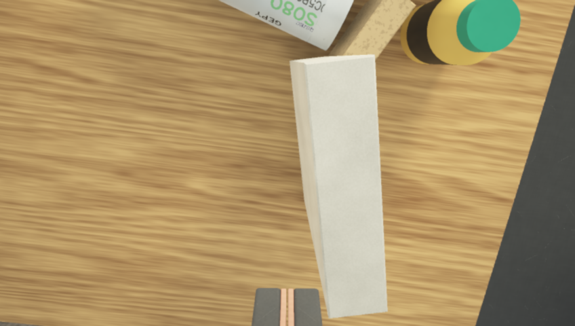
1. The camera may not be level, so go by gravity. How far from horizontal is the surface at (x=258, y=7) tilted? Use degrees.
55
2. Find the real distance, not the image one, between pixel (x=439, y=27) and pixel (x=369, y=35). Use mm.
44
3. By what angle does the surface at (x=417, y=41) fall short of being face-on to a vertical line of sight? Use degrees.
90
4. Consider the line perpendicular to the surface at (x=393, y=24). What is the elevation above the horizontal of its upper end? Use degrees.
90
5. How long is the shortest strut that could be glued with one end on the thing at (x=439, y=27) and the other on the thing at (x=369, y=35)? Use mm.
16
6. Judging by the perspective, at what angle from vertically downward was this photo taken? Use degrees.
15
